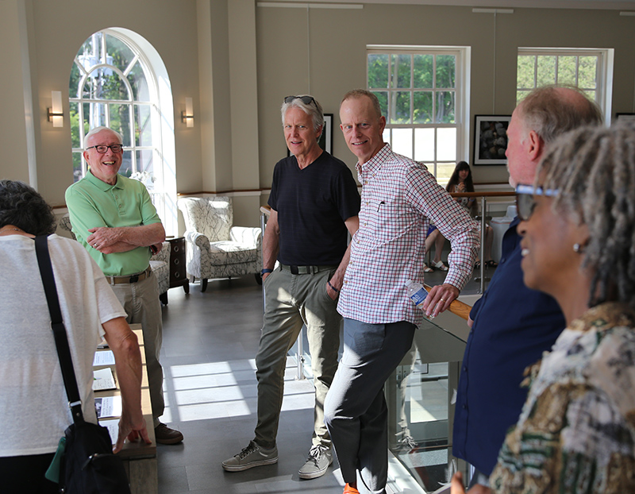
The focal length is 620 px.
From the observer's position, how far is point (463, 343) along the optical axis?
2.08 meters

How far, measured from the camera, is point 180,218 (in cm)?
842

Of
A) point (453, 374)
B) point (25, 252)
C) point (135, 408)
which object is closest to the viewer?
point (25, 252)

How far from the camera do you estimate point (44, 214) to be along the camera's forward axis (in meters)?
1.69

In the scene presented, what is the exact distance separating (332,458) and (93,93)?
6.25 meters

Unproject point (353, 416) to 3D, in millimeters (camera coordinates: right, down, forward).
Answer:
(136, 640, 2348)

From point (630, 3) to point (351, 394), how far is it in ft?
31.7

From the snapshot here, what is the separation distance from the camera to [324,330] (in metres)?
2.80

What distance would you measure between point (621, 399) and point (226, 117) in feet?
26.9

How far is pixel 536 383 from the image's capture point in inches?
29.0

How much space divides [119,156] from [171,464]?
5.08ft

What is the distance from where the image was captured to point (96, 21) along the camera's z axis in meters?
7.39

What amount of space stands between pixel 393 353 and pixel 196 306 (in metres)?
4.71

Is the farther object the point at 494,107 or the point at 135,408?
the point at 494,107

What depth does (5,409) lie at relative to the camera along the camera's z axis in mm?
1485

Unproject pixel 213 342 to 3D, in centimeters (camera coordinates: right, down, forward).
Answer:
(-88, 81, 528)

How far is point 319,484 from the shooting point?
286 centimetres

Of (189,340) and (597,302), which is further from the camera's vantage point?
(189,340)

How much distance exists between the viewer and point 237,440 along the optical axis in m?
3.37

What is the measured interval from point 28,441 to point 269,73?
7.81m

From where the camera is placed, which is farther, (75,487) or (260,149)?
(260,149)

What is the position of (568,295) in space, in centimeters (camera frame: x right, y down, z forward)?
(32, 6, 79)

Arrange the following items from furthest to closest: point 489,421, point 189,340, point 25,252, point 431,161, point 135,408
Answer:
point 431,161 → point 189,340 → point 135,408 → point 25,252 → point 489,421
